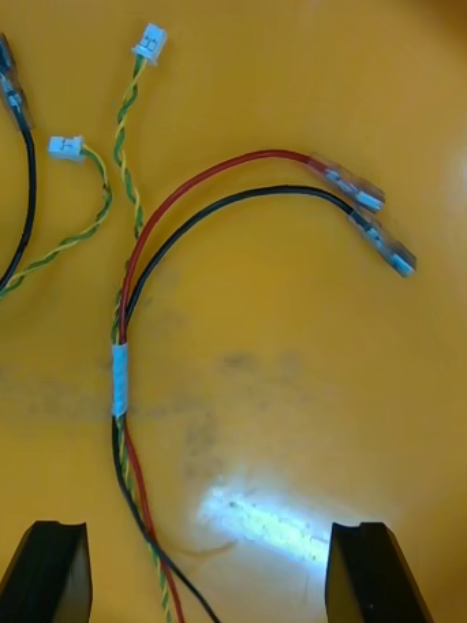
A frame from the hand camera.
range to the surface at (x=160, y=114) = 5.1 in
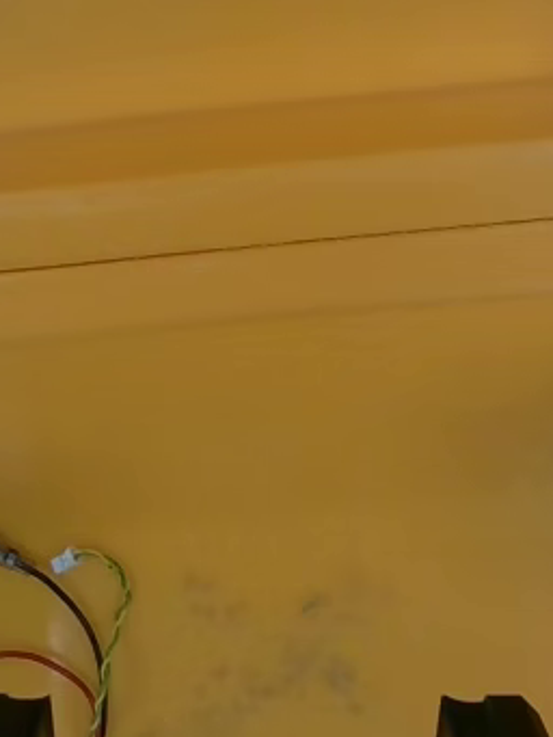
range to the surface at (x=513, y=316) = 9.2 in
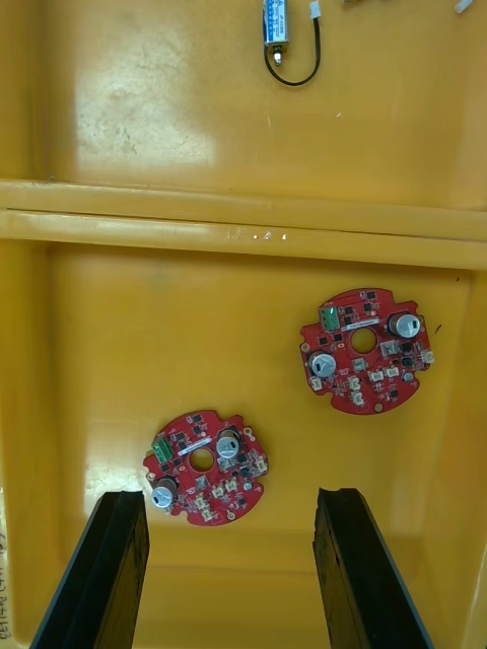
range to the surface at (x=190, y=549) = 13.1 in
